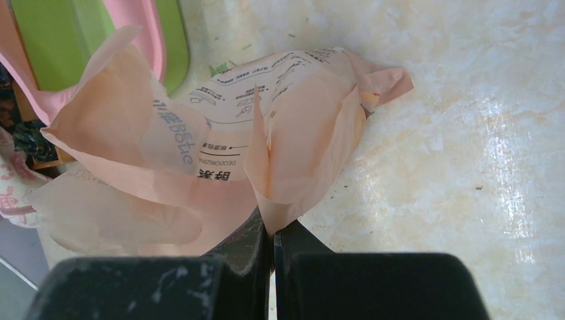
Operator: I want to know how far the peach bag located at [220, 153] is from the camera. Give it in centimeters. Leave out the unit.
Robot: 19.1
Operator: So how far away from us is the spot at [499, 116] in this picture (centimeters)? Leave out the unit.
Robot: 27.3
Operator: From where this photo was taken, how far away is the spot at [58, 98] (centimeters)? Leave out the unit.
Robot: 42.0
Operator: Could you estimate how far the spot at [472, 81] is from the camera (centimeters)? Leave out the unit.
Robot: 27.7
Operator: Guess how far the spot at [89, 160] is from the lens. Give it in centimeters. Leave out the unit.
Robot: 16.0
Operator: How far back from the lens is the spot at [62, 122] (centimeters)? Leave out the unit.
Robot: 16.2
